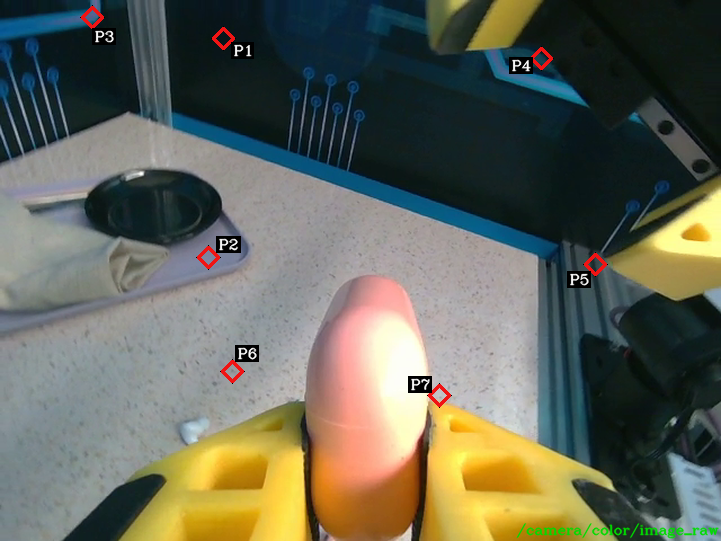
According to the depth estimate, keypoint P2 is twenty inches from the camera.
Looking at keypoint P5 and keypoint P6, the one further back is keypoint P5.
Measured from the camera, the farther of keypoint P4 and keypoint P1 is keypoint P1.
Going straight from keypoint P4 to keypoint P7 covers eighteen inches.
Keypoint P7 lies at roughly sixteen inches from the camera.
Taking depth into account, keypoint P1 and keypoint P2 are sixteen inches apart.
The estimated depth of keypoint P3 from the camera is twenty-four inches.
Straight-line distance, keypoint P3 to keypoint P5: thirty-two inches.
